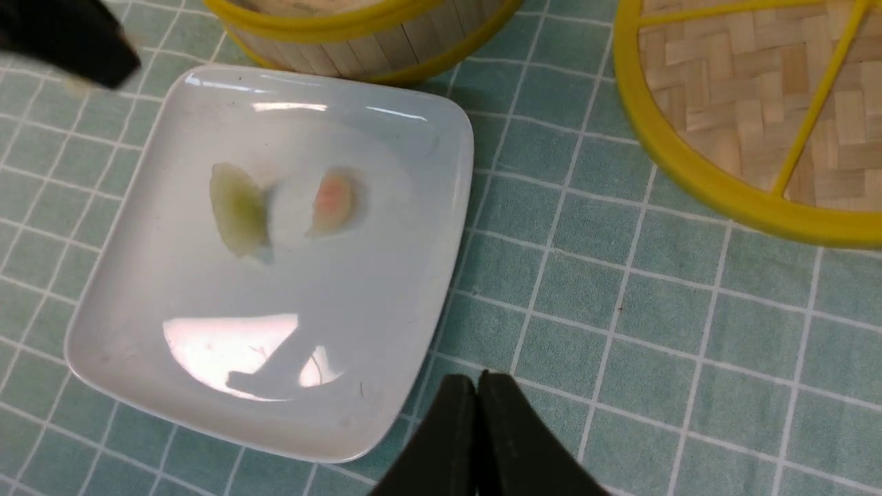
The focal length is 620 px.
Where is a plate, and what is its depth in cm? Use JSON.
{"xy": [275, 290], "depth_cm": 40.1}
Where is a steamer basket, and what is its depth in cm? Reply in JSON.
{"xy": [365, 47], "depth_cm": 39.0}
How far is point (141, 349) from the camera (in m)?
0.41
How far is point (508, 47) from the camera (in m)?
0.41
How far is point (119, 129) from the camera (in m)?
0.47
